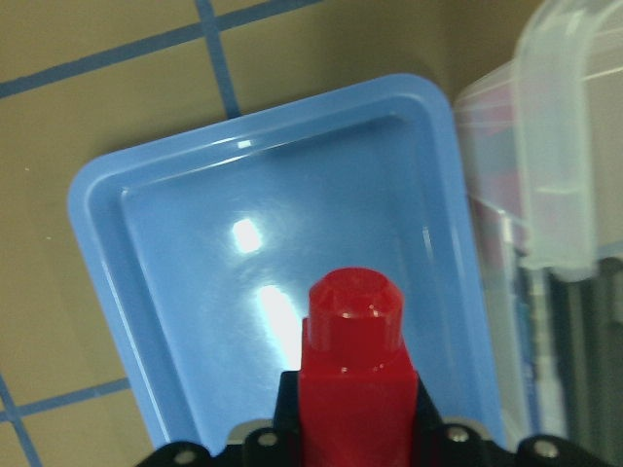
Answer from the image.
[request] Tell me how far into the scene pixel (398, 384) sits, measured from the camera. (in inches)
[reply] The camera is 4.6in from pixel (398, 384).
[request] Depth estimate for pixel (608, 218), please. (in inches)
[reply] Somewhere near 13.6in.
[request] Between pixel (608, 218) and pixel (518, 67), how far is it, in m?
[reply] I'd say 0.238m.
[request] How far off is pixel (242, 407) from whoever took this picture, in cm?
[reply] The camera is 36.8cm from pixel (242, 407).
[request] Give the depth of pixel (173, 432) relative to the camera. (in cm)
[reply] Its depth is about 34.7cm.
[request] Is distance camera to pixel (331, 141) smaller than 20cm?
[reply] No.
